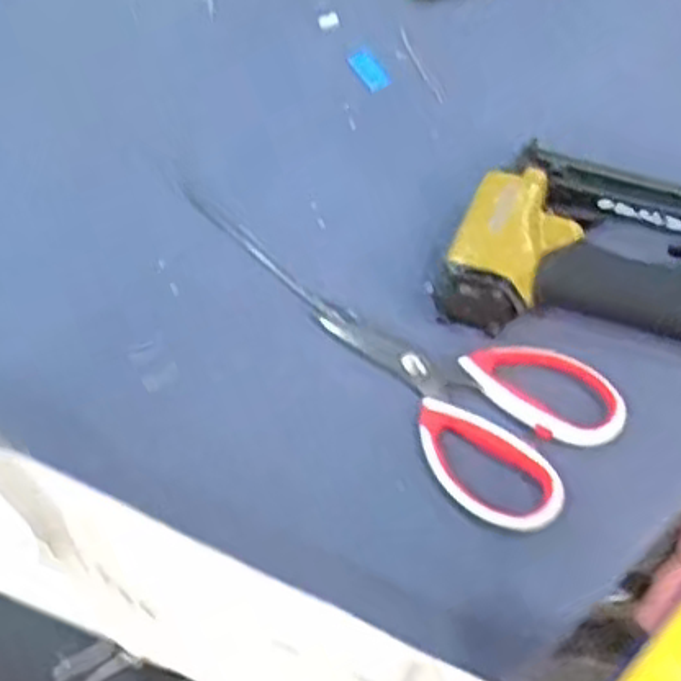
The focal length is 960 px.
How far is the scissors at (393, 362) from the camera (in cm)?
56.5
